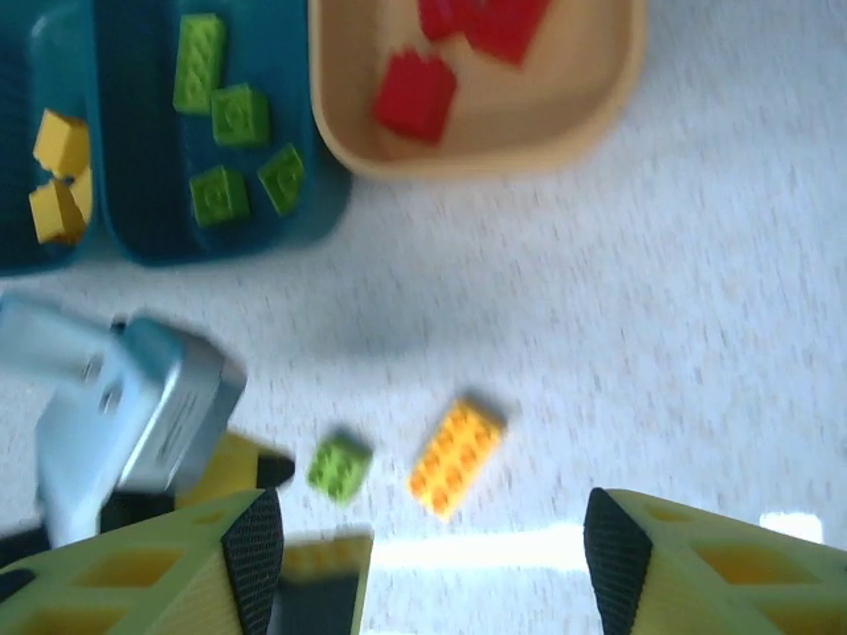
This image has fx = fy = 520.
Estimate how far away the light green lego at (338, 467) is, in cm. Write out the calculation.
Physical size ≈ 3.5 cm
Opposite edges: (327, 493), (351, 442)
Apparent size = sqrt((351 - 327)^2 + (493 - 442)^2) = 56 px
Depth = focal length * physical size / apparent size = 520 * 3.5 / 56 = 32.5 cm
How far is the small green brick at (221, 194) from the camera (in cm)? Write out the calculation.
Physical size ≈ 3.9 cm
Opposite edges: (191, 201), (245, 190)
Apparent size = sqrt((245 - 191)^2 + (201 - 190)^2) = 55 px
Depth = focal length * physical size / apparent size = 520 * 3.9 / 55 = 36.9 cm
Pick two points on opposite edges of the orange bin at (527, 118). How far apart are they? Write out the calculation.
Physical size ≈ 16.0 cm
Opposite edges: (312, 89), (633, 89)
Apparent size = 633 - 312 = 321 px
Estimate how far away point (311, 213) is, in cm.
29.3
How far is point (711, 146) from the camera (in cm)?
26.3
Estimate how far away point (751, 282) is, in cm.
25.8
